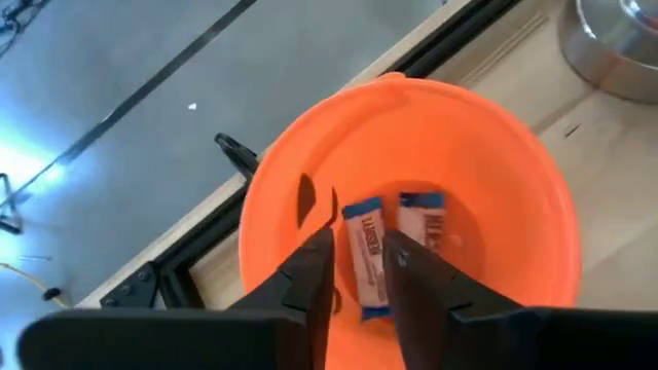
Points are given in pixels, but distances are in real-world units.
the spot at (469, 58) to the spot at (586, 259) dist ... 175 millimeters
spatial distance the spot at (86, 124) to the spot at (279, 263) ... 2004 millimeters
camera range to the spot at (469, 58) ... 277 millimeters
